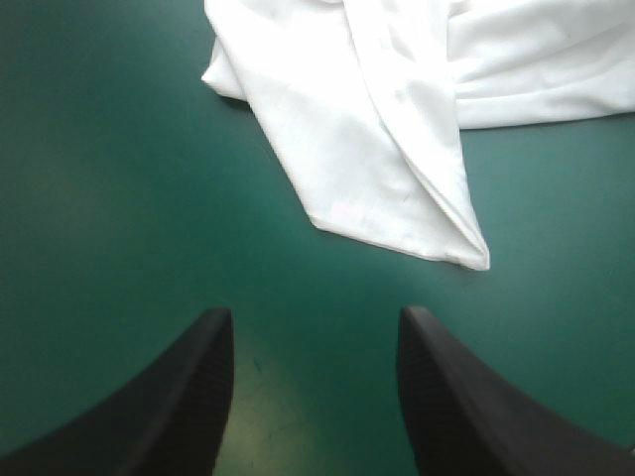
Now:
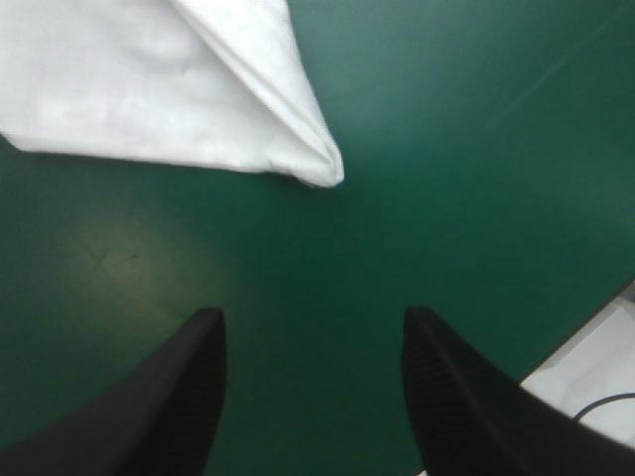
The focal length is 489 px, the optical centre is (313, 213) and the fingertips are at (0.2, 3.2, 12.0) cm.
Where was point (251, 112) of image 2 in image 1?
[437, 226]
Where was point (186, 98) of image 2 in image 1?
[402, 214]
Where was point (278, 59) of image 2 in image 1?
[459, 196]
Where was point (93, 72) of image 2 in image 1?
[361, 194]
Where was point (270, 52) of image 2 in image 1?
[455, 192]
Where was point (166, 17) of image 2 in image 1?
[402, 172]
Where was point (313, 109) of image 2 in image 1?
[476, 225]
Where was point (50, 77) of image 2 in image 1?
[341, 193]
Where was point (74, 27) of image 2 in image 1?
[358, 171]
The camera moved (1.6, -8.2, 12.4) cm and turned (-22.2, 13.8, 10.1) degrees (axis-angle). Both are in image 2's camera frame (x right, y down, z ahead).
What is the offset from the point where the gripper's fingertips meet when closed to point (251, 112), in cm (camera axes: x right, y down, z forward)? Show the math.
In image 1: (437, 226)
Lens distortion: small
Corrected for the turn = (437, 226) rotated by (22.2, -13.8, -10.1) degrees = (303, 18)
Shift in y = 18 - 112 = -94 px
Pixels from centre = 18 - 213 = -195 px
Depth = (focal length · move down - pixels from centre · move ahead) / shift = (489 · (-8.2) - (-195) · 12.4) / (-94) = (-4009.8 - (-2418)) / (-94) = -1591.8 / (-94) = 16.9 cm
Right of the camera = (x - centre x) · depth / focal length = (251 - 313) · 16.9 / 489 = -2.1 cm
Down from the camera = (y - centre y) · depth / focal length = (112 - 213) · 16.9 / 489 = -3.5 cm
Offset = (right, down, depth) - fingertips = (-2.1, -3.5, 16.9) - (0.2, 3.2, 12.0) = (-2.3, -6.7, 4.9) cm
Between the fingers? no
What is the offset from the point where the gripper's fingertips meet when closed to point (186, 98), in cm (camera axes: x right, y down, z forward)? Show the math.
In image 1: (402, 214)
Lens distortion: small
Corrected for the turn = (402, 214) rotated by (22.2, -13.8, -10.1) degrees = (266, 10)
Shift in y = 10 - 98 = -88 px
Pixels from centre = 10 - 213 = -203 px
Depth = (focal length · move down - pixels from centre · move ahead) / shift = (489 · (-8.2) - (-203) · 12.4) / (-88) = (-4009.8 - (-2517.2)) / (-88) = -1492.6 / (-88) = 17.0 cm
Right of the camera = (x - centre x) · depth / focal length = (186 - 313) · 17.0 / 489 = -4.4 cm
Down from the camera = (y - centre y) · depth / focal length = (98 - 213) · 17.0 / 489 = -4.0 cm
Offset = (right, down, depth) - fingertips = (-4.4, -4.0, 17.0) - (0.2, 3.2, 12.0) = (-4.6, -7.2, 5.0) cm
Between the fingers? no
